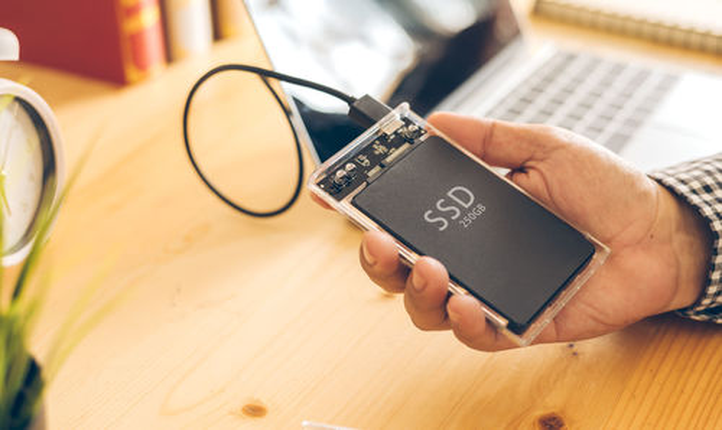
- Compute the depth of the surface at 389,261 in camera coordinates.
- 45.8 cm
- how far is the white plastic case frame at pixel 412,256 from the black ssd drive at pixel 461,221 in real life
- 3.1 cm
- Which is further into the scene, the white plastic case frame or the surface at 472,10?
- the surface at 472,10
- From the camera's point of view, is the black usb cable more than 30 cm away? True or false?
- true
